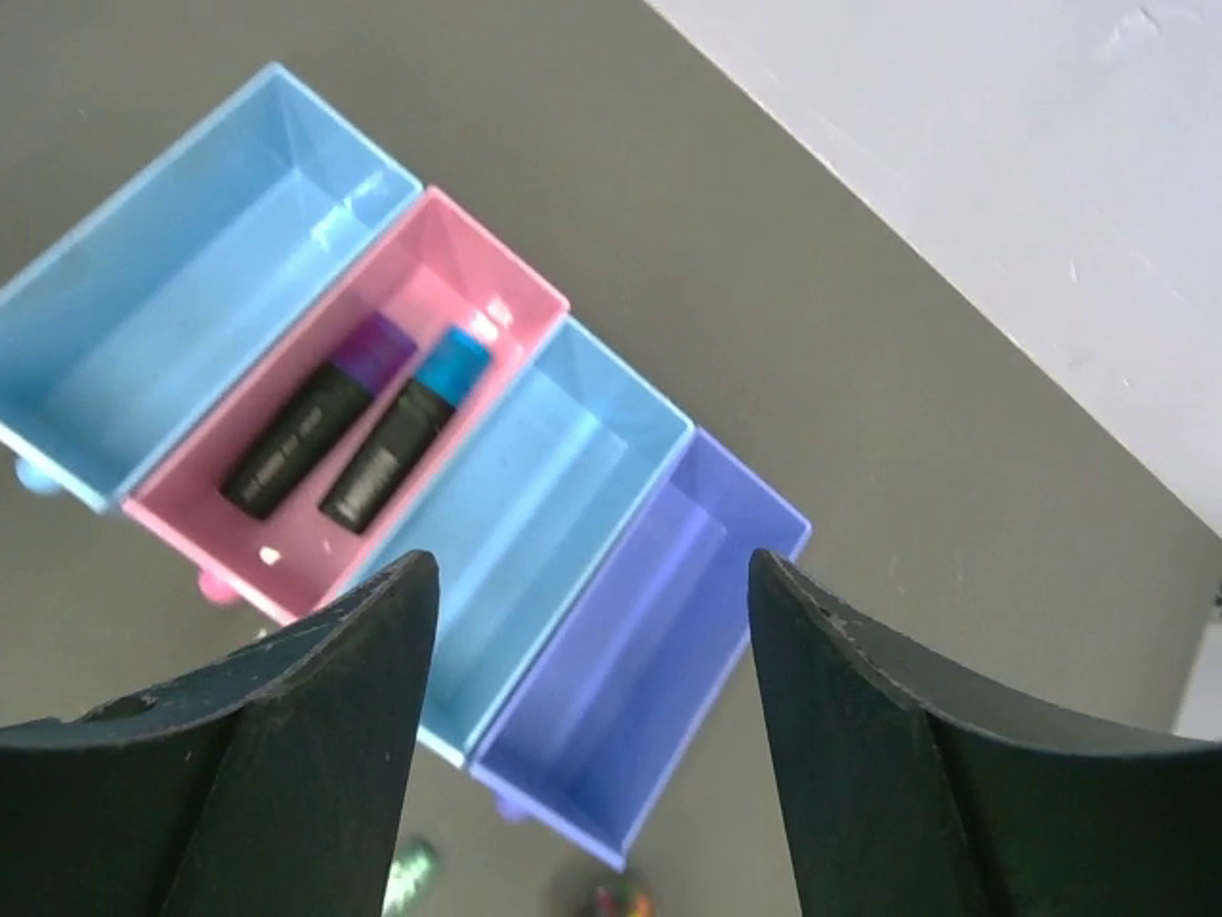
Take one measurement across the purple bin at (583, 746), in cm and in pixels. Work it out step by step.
Real size: about 16.8 cm
Edge pixels: (542, 820), (741, 466)
Apparent size = sqrt((741 - 542)^2 + (820 - 466)^2) = 406 px
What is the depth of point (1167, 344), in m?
0.436
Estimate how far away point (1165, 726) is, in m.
0.503
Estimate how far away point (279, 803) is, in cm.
7.5
